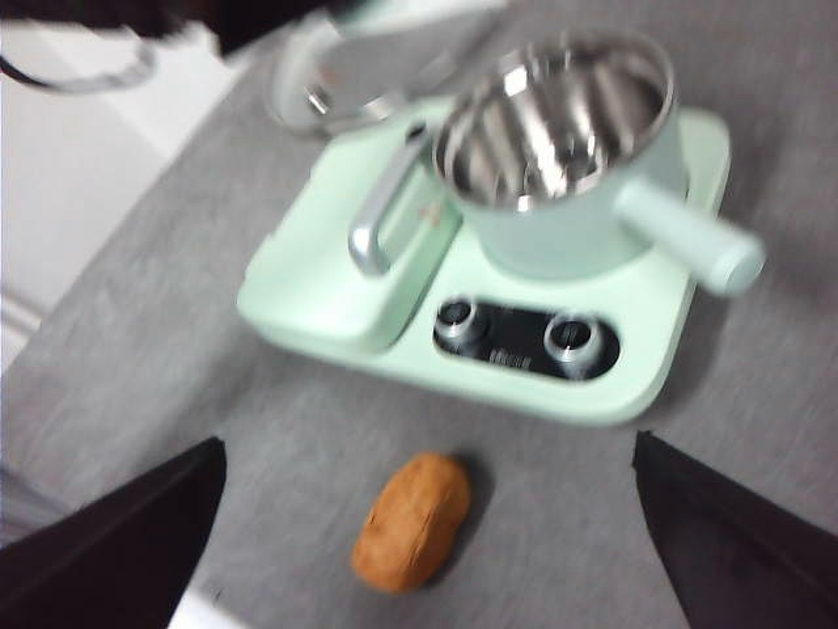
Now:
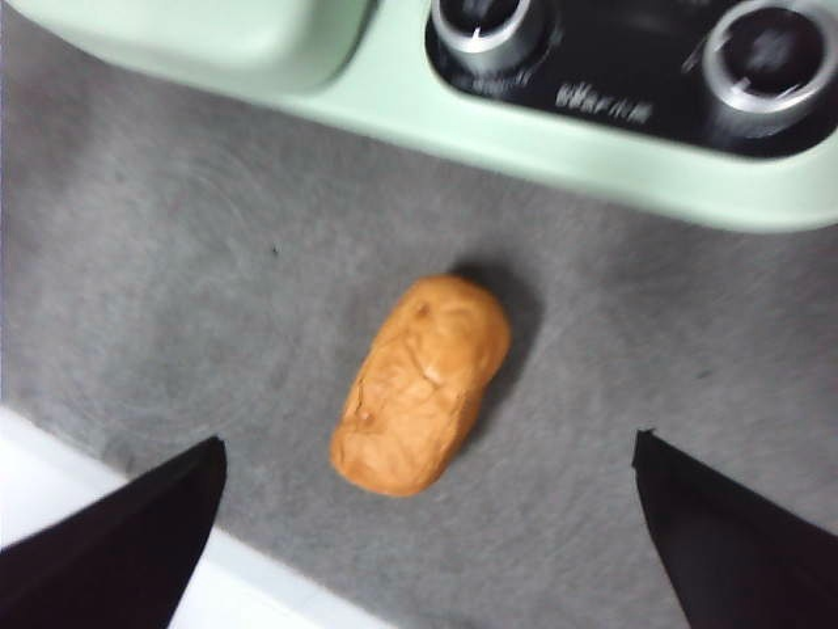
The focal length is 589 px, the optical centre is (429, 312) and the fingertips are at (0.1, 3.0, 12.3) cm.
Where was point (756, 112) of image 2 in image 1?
[570, 360]
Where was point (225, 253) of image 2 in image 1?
[312, 454]
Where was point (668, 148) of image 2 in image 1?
[539, 378]
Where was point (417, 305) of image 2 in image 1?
[414, 463]
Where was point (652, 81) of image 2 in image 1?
[531, 349]
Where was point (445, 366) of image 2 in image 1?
[424, 492]
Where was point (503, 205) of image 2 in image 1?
[476, 424]
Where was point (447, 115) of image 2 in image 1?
[440, 365]
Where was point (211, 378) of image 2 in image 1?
[287, 533]
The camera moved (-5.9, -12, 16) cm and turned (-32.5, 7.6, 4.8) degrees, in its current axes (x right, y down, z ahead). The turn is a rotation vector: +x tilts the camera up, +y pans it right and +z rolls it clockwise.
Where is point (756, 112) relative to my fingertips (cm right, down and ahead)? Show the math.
Same point in image 1: (570, 360)
Lens distortion: small
Without the rotation = (570, 360) rotated by (32.5, -7.6, -4.8) degrees = (489, -7)
Disparity in x = 489 - 756 = -267 px
Pixels from centre = 489 - 429 = 60 px
Depth = (focal length · move right - pixels from centre · move ahead) / disparity = (589 · (-5.9) - 60 · 16) / (-267) = (-3475.1 - 960) / (-267) = -4435.1 / (-267) = 16.6 cm
Right of the camera = (x - centre x) · depth / focal length = (756 - 429) · 16.6 / 589 = 9.2 cm
Down from the camera = (y - centre y) · depth / focal length = (112 - 312) · 16.6 / 589 = -5.6 cm
From the fingertips = (right, down, depth) - fingertips = (9.2, -5.6, 16.6) - (0.1, 3.0, 12.3) = (9.1, -8.6, 4.3) cm
Between the fingers? no
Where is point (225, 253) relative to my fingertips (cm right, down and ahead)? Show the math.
Same point in image 1: (312, 454)
Lens distortion: small
Without the rotation = (312, 454) rotated by (32.5, -7.6, -4.8) degrees = (221, 122)
Disparity in y = 122 - 253 = -131 px
Pixels from centre = 122 - 312 = -190 px
Depth = (focal length · move down - pixels from centre · move ahead) / disparity = (589 · (-12) - (-190) · 16) / (-131) = (-7068 - (-3040)) / (-131) = -4028 / (-131) = 30.7 cm
Right of the camera = (x - centre x) · depth / focal length = (225 - 429) · 30.7 / 589 = -10.6 cm
Down from the camera = (y - centre y) · depth / focal length = (253 - 312) · 30.7 / 589 = -3.1 cm
From the fingertips = (right, down, depth) - fingertips = (-10.6, -3.1, 30.7) - (0.1, 3.0, 12.3) = (-10.7, -6.1, 18.4) cm
Between the fingers? no
